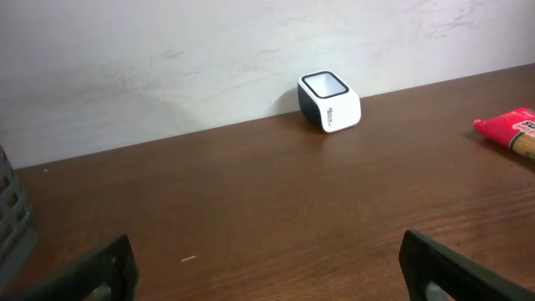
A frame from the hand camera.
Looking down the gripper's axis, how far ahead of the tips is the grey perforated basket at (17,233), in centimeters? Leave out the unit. 18.0
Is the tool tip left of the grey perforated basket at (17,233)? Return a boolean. false
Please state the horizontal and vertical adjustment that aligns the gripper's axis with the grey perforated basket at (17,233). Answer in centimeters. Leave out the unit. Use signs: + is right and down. (-30.7, 16.4)
